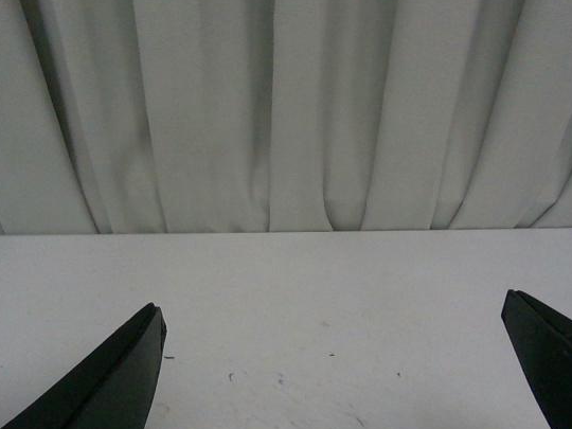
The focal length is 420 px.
how far is it point (528, 208) to point (414, 220)
Use inches. Roughly is fine. Answer in JSON.
Answer:
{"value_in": 6}
how far is it point (524, 201) to point (293, 55)
Use inches. Roughly is fine. Answer in JSON.
Answer:
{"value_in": 14}
how far is it point (492, 228) to point (297, 299)
Use inches. Roughly is fine. Answer in JSON.
Answer:
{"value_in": 12}
Depth to point (528, 208), please. Use inches. Roughly is fine. Answer in JSON.
Answer:
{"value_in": 22}
point (492, 228) or point (293, 55) nearer to camera
Answer in JSON.
Answer:
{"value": "point (293, 55)"}
what is distance of point (524, 201) to the camera
Use inches. Roughly is fine. Answer in JSON.
Answer:
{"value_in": 22}
